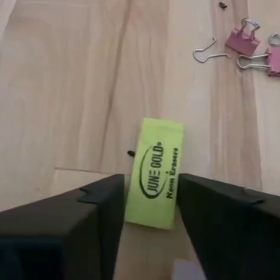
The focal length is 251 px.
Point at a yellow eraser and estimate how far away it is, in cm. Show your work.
Position in the image: (154, 173)
Opposite edges: (147, 225), (165, 120)
Size in the image = √((165 − 147)² + (225 − 120)²) = 107 px
Actual size ≈ 4.6 cm
Distance = focal length × actual size / size in the image = 251 × 4.6 / 107 = 10.8 cm
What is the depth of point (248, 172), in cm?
11.0
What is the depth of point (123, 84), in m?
0.123
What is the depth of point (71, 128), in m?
0.115
